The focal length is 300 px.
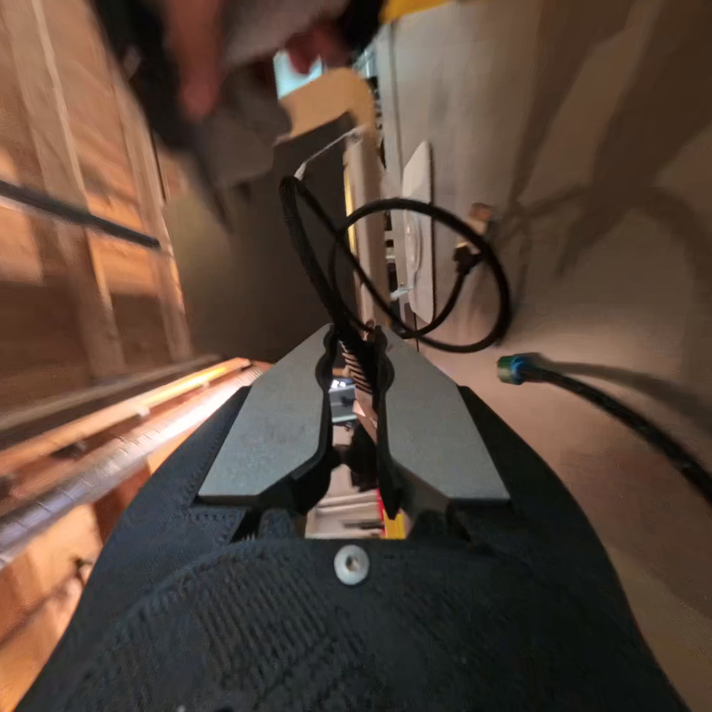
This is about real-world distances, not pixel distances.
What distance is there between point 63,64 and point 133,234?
1772 mm

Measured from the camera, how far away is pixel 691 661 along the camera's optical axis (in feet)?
0.368

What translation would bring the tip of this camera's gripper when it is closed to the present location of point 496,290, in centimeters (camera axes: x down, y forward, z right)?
(-3.6, 7.7, 10.9)

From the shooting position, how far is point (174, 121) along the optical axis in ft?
0.510

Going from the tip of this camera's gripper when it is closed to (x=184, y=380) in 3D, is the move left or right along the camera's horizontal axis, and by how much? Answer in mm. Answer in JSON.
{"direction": "left", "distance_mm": 1815}

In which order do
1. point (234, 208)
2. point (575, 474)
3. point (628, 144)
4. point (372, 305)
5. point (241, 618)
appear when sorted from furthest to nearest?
point (234, 208)
point (372, 305)
point (575, 474)
point (628, 144)
point (241, 618)

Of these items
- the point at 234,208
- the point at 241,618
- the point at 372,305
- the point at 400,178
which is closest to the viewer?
the point at 241,618

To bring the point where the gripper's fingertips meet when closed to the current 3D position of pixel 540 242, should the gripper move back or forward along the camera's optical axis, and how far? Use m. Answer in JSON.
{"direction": "forward", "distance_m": 0.020}

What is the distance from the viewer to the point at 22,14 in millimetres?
2448

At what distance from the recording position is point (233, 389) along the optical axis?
13.464 feet

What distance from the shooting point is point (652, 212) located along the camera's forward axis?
108mm

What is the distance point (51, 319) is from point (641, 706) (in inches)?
145.06

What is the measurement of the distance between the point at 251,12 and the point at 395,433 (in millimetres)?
192

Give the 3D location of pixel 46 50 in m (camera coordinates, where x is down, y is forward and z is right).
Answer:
(-2.562, 2.503, -2.593)

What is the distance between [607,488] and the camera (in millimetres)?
143

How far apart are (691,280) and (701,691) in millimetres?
149

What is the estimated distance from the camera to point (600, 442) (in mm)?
144

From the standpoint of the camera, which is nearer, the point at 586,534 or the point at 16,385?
the point at 586,534

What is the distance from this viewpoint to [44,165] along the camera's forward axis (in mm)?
2620

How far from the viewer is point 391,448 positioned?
7.5cm

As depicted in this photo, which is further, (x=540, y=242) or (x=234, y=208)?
(x=234, y=208)

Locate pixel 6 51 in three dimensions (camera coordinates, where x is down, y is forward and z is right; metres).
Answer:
(-2.503, 2.457, -2.875)

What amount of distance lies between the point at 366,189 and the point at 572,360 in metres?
0.258

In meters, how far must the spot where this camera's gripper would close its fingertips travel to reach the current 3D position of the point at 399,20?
0.547

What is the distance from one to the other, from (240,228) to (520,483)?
47.9cm

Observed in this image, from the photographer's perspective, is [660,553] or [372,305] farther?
[372,305]

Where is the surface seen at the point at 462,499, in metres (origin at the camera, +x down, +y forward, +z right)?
(0.031, 0.064, 0.023)
